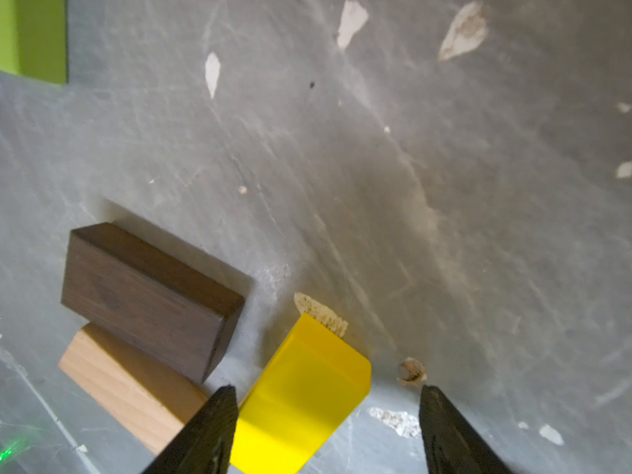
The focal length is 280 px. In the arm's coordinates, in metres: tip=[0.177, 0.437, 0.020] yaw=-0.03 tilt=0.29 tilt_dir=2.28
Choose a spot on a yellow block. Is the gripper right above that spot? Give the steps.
Yellow block: pixel (304, 400)
Spot straight below the gripper: (324, 401)
Offset right in the image ≈ -0.006 m
Offset up in the image ≈ 0.005 m
Image right, in the arm's axes = (cos(yaw), sin(yaw)) = (cos(-0.03), sin(-0.03)) = (1.000, -0.030)
Image up, in the arm's axes = (-sin(yaw), cos(yaw)) = (0.030, 1.000)
Move = offset right × image right + offset up × image up = -0.006 × (1.000, -0.030) + 0.005 × (0.030, 1.000) = (-0.006, 0.005) m
Target = tip + move = (0.177, 0.437) + (-0.006, 0.005) = (0.171, 0.442) m
Distance to move = √((-0.006)² + 0.005²) = 0.008 m
Lined up (within 0.02 m)? 0.008 < 0.02, so yes
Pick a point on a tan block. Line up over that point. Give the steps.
Tan block: pixel (124, 384)
Spot straight below the gripper: (324, 401)
Offset right in the image ≈ -0.076 m
Offset up in the image ≈ -0.001 m
Image right, in the arm's axes = (cos(yaw), sin(yaw)) = (cos(-0.03), sin(-0.03)) = (1.000, -0.030)
Image up, in the arm's axes = (-sin(yaw), cos(yaw)) = (0.030, 1.000)
Move = offset right × image right + offset up × image up = -0.076 × (1.000, -0.030) + (-0.001) × (0.030, 1.000) = (-0.076, 0.001) m
Target = tip + move = (0.177, 0.437) + (-0.076, 0.001) = (0.101, 0.438) m
Distance to move = √((-0.076)² + 0.001²) = 0.076 m
Lined up already (within 0.02 m)? 0.076 ≥ 0.02, so no
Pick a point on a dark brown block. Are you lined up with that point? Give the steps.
Dark brown block: pixel (150, 294)
Spot straight below the gripper: (324, 401)
Offset right in the image ≈ -0.057 m
Offset up in the image ≈ 0.035 m
Image right, in the arm's axes = (cos(yaw), sin(yaw)) = (cos(-0.03), sin(-0.03)) = (1.000, -0.030)
Image up, in the arm's axes = (-sin(yaw), cos(yaw)) = (0.030, 1.000)
Move = offset right × image right + offset up × image up = -0.057 × (1.000, -0.030) + 0.035 × (0.030, 1.000) = (-0.056, 0.037) m
Target = tip + move = (0.177, 0.437) + (-0.056, 0.037) = (0.121, 0.474) m
Distance to move = √((-0.056)² + 0.037²) = 0.067 m
Lined up (within 0.02 m)? 0.067 ≥ 0.02, so no
